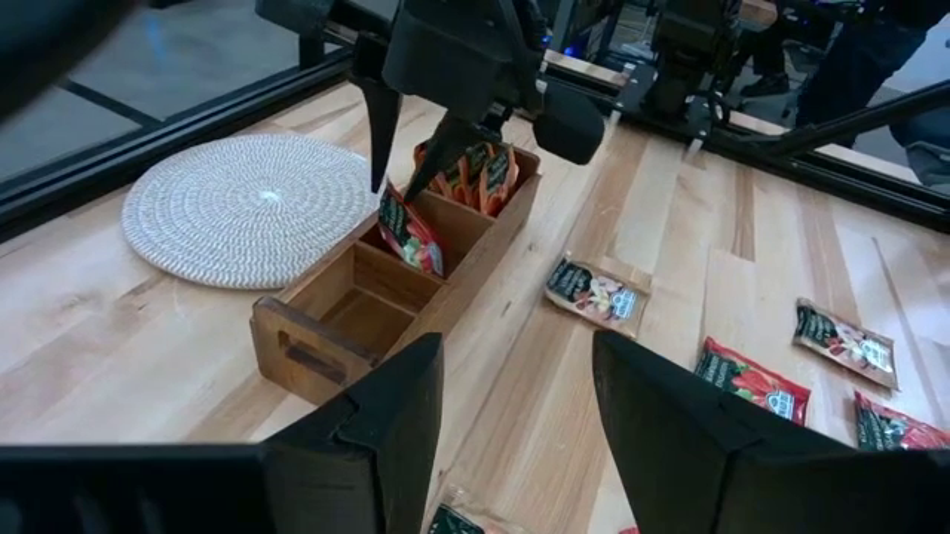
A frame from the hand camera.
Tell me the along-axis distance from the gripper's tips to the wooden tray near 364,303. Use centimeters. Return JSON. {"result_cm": 19.7}
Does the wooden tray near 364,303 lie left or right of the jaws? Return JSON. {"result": "left"}
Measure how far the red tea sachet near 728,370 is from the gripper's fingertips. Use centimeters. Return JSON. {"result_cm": 28.8}
